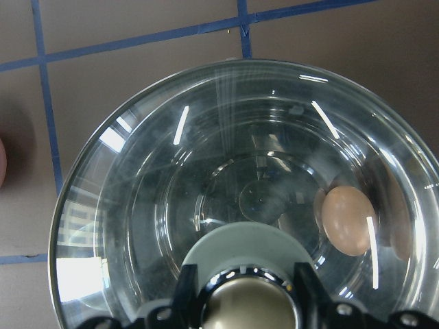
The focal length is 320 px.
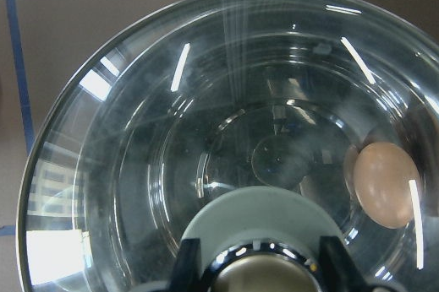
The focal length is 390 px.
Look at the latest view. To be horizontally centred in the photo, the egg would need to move left.
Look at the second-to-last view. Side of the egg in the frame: right.
